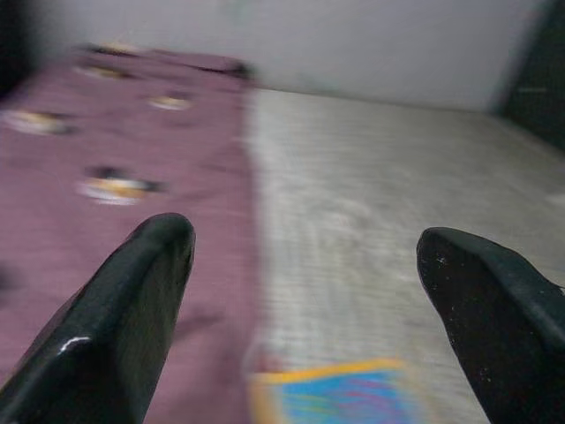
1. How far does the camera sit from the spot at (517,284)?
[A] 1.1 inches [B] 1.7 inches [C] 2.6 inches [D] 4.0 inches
C
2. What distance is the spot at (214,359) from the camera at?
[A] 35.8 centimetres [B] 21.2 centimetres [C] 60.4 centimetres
A
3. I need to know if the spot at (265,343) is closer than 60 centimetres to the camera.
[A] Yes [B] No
A
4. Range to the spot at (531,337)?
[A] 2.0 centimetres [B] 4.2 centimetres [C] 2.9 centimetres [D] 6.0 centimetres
D
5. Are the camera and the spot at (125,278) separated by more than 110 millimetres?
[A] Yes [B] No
B
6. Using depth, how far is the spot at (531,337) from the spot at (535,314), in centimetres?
0.4 centimetres
